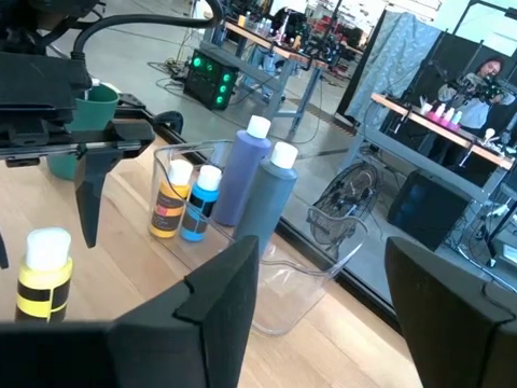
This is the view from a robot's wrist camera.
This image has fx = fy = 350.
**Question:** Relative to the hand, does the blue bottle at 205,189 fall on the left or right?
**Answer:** left

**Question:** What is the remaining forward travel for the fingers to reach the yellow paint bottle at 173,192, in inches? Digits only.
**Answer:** 11.4

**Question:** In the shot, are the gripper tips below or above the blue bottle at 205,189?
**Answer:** below

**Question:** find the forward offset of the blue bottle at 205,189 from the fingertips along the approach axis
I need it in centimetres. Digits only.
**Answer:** 30.2

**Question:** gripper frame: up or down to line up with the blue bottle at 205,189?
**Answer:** down

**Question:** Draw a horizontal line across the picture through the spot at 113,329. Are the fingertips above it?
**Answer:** yes

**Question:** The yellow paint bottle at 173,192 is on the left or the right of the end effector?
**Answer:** left

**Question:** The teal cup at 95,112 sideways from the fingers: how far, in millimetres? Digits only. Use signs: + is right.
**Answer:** -259

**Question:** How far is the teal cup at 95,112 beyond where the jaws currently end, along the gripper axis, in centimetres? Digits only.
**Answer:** 34.4

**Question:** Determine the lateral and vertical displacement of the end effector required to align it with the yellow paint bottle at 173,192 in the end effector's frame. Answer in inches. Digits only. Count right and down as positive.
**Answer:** (-6.0, 3.6)

